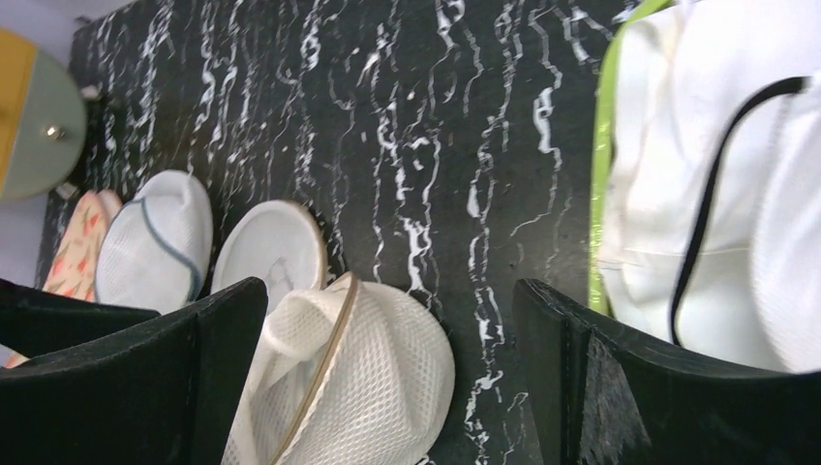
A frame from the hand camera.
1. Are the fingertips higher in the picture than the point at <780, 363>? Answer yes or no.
Yes
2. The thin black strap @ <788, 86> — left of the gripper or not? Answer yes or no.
No
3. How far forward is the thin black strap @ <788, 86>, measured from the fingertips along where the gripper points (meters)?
0.031m
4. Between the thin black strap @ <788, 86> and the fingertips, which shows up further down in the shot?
The fingertips
